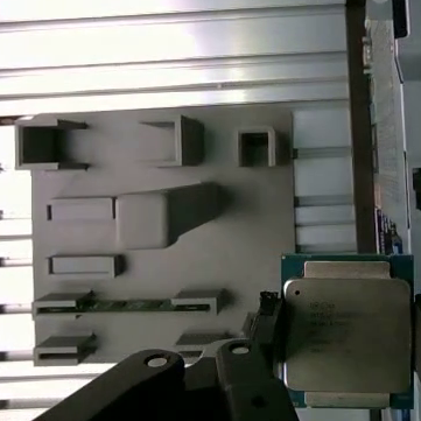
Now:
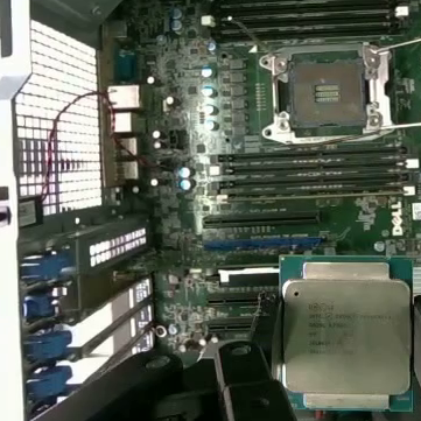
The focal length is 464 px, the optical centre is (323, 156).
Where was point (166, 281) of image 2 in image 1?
hidden
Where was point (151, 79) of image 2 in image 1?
hidden
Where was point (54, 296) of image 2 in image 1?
hidden
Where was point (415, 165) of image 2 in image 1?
out of view
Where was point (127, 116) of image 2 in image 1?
hidden
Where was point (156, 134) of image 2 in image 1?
hidden
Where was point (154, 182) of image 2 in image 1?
hidden
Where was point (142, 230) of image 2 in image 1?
hidden
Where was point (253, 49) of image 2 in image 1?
out of view
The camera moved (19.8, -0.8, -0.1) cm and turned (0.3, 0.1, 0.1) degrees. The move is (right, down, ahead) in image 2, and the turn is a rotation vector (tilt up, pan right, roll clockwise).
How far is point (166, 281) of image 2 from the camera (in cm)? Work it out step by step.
Match in image 1: hidden, so can't triangulate
Estimated depth ≈ 36.6 cm
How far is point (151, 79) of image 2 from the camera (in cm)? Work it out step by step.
Match in image 1: hidden, so can't triangulate
Estimated depth ≈ 35.5 cm
